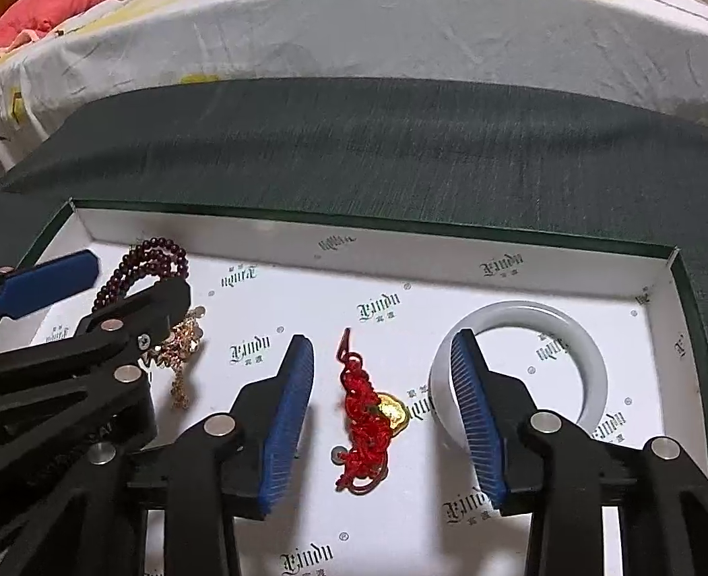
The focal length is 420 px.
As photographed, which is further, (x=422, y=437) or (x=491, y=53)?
(x=491, y=53)

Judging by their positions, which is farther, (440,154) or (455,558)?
(440,154)

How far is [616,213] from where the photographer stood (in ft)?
0.703

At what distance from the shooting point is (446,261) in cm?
17.2

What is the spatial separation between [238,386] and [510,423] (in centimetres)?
11.8

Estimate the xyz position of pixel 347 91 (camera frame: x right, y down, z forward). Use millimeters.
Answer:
(-8, -171, 333)

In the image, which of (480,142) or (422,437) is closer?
(422,437)

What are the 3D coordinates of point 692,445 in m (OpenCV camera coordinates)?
(0.118, 0.061, 0.102)

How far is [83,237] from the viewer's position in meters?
0.227

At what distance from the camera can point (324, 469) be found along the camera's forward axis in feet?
0.465

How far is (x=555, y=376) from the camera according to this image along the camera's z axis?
0.148m

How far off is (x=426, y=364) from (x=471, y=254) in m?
0.049

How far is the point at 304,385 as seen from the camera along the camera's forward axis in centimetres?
11.1

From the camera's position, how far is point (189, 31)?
39.7 cm

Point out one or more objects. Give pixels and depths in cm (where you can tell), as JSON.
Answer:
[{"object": "white bangle", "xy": [519, 314]}, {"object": "gold charm", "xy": [393, 414], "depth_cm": 14.8}]

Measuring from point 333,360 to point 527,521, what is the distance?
0.099 metres

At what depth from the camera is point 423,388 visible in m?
0.155

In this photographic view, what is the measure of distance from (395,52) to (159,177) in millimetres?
238
